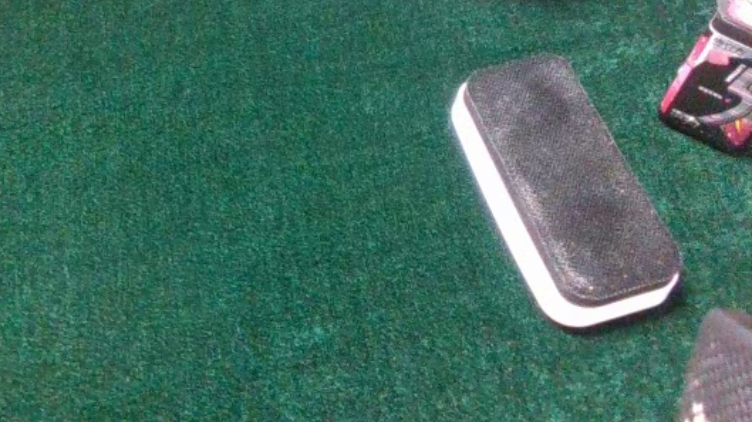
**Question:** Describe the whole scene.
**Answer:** A long block with rounded corners, dark and textured on top with a white base, lies on a green surface. A black package with pink and white markings is partly visible at the upper right, and a dark, textured shape pokes in at the lower right. The left side is empty.

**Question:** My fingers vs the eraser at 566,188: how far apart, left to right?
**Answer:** 11.3cm right, approximately.

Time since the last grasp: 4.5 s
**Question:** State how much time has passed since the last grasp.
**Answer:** 4.5 seconds have passed since the last grasp.

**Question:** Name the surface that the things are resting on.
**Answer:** Green carpet-like fabric

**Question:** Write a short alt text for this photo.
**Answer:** A rounded black and white block lies on a green textured surface, with parts of other items at the right edge.

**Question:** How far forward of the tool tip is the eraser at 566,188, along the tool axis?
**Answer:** Roughly 24.2cm.

